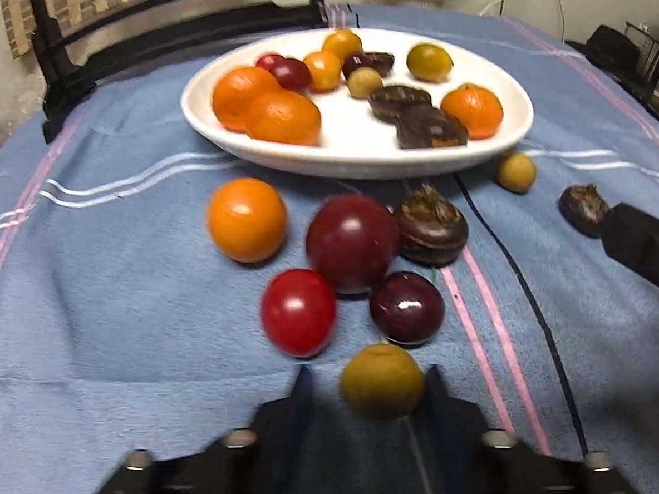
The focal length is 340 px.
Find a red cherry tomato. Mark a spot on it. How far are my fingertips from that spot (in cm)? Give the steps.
Where the fingertips would meet: at (366, 379), depth ≈ 13.1 cm
Red cherry tomato: at (297, 312), depth ≈ 11.7 cm
Forward = object depth − fingertip depth = 11.7 − 13.1 = -1.4 cm
Right of the fingertips ≈ -2.4 cm
Down from the fingertips ≈ -2.7 cm
Total distance = √(forward² + right² + down²) = √((-1.4)² + (-2.4)² + (-2.7)²) = 3.9 cm
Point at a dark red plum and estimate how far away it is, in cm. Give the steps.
Location: (351, 243)
Edge pixels: (319, 209), (385, 274)
Apparent size = √((385 − 319)² + (274 − 209)²) = 93 px
True size ≈ 3.7 cm
Distance from the camera = focal length × true size ÷ apparent size = 340 × 3.7 ÷ 93 = 13.5 cm
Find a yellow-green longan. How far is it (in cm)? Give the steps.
Location: (381, 380)
Edge pixels: (344, 367), (420, 395)
Apparent size = √((420 − 344)² + (395 − 367)²) = 81 px
True size ≈ 2.7 cm
Distance from the camera = focal length × true size ÷ apparent size = 340 × 2.7 ÷ 81 = 11.3 cm
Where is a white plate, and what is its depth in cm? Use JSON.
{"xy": [511, 117], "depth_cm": 20.5}
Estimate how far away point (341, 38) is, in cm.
25.1
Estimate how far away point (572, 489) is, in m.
0.06
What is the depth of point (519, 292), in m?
0.15
